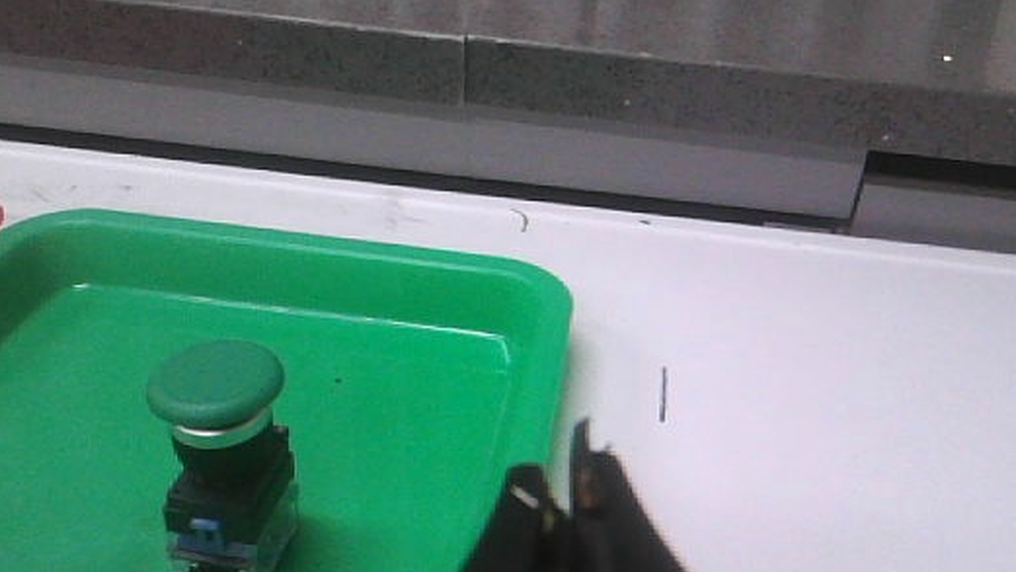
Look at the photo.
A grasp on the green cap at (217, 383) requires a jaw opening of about 37 mm.
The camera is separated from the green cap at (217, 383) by 282 mm.
